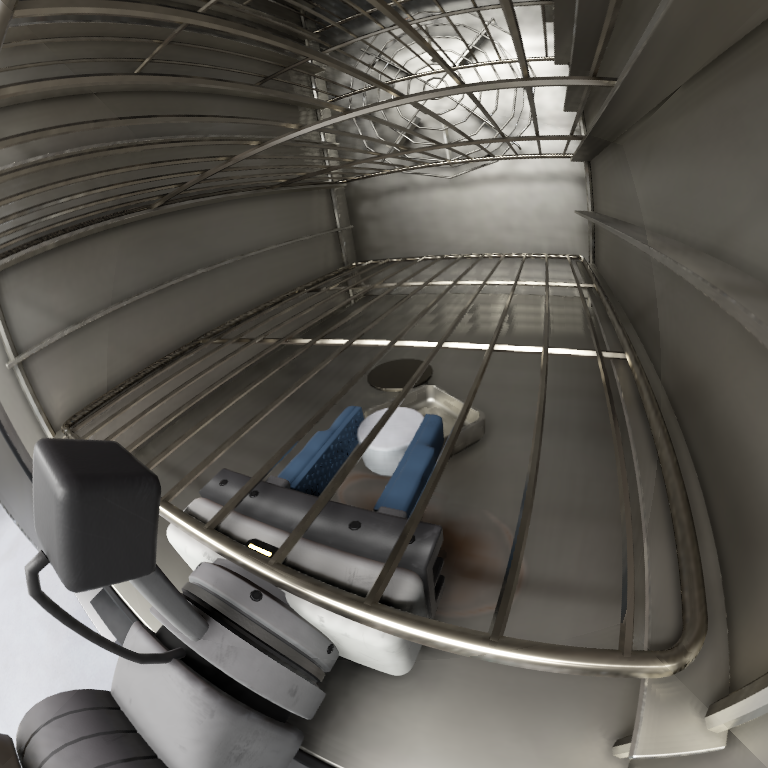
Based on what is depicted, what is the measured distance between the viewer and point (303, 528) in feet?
0.364

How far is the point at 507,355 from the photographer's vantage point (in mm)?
374

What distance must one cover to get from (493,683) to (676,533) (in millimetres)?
96

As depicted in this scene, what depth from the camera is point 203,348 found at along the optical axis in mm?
354

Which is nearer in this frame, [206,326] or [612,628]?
[612,628]

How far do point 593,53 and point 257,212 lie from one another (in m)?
0.444

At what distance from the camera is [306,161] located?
0.502 metres

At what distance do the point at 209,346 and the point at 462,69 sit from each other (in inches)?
22.74

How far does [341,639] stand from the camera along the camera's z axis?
91 mm

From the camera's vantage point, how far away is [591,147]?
0.264 meters

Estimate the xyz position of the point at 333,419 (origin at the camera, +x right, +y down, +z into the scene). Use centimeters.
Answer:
(-4.5, 3.2, 31.5)

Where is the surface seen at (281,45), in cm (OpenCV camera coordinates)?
(-3.3, -11.0, 7.4)

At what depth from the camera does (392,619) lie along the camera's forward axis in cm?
7.8

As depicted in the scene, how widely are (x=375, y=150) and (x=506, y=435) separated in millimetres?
557

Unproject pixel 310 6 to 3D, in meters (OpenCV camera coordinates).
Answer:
(-0.137, -0.701, 0.374)

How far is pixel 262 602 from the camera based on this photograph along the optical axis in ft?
0.292

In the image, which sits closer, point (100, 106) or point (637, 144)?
point (637, 144)

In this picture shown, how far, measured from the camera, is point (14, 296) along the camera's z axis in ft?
0.578

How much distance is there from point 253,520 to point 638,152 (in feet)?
1.036

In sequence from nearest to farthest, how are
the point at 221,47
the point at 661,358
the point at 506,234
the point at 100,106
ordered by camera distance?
the point at 661,358 < the point at 100,106 < the point at 221,47 < the point at 506,234

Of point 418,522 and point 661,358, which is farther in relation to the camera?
point 661,358

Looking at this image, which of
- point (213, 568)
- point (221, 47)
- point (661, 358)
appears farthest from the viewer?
point (221, 47)

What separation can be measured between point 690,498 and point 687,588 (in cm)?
4.5
